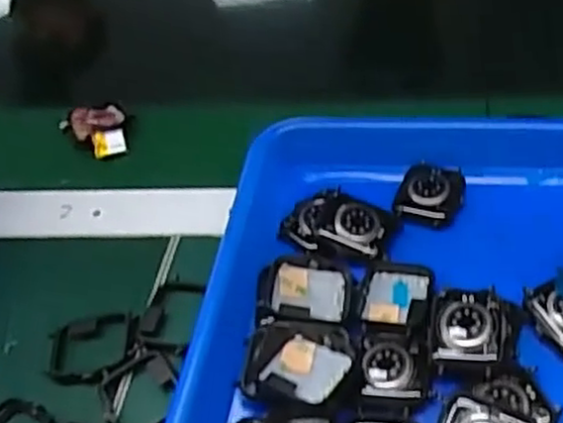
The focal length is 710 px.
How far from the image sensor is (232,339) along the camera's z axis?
1.200 feet

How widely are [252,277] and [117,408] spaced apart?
0.096 m

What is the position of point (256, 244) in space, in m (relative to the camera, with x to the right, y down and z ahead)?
(-0.011, 0.017, 0.400)

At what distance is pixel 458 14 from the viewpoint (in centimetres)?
120.7

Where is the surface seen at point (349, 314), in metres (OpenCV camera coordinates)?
(0.036, 0.051, 0.361)

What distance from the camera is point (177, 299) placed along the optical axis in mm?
429

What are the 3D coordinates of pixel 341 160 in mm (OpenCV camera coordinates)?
(40, -32, 444)

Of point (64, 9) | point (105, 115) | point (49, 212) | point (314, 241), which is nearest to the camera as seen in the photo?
point (314, 241)

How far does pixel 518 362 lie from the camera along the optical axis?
332 millimetres

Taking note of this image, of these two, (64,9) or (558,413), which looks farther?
(64,9)

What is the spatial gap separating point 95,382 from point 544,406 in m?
0.234

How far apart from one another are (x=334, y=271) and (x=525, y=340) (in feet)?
0.342

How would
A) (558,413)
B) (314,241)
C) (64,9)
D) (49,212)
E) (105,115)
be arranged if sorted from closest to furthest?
(558,413)
(314,241)
(49,212)
(105,115)
(64,9)

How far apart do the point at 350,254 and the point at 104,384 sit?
0.474 feet

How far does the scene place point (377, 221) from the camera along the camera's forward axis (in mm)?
393

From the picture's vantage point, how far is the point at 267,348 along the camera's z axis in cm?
34.7

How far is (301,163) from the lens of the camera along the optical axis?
433 mm

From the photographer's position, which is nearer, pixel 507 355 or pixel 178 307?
pixel 507 355

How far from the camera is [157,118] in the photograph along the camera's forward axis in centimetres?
57.3

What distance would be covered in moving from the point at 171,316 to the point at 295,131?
12.8cm

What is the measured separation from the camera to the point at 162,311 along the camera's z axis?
1.381 ft

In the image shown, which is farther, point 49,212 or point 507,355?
point 49,212

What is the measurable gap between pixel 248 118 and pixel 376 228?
0.861ft
